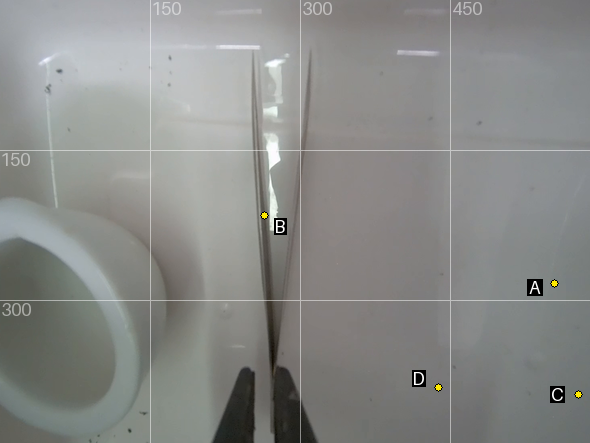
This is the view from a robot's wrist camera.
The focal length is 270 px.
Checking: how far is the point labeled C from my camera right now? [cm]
Roughly 10.7 cm.
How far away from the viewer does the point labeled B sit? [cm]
Roughly 9.7 cm from the viewpoint.
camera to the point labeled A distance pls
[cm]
Its depth is about 9.9 cm.
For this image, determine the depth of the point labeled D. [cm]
The camera is 11.0 cm from the point labeled D.
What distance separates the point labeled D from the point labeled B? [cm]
9.0 cm or so.
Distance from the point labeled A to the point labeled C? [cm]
That's roughly 4.1 cm.
